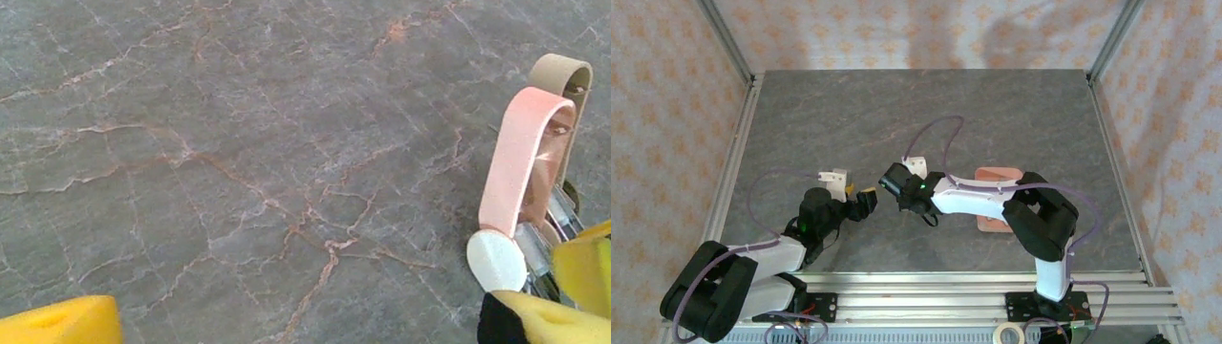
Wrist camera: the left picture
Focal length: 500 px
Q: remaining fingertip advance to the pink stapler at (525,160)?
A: 3.5 in
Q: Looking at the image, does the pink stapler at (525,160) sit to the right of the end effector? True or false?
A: true
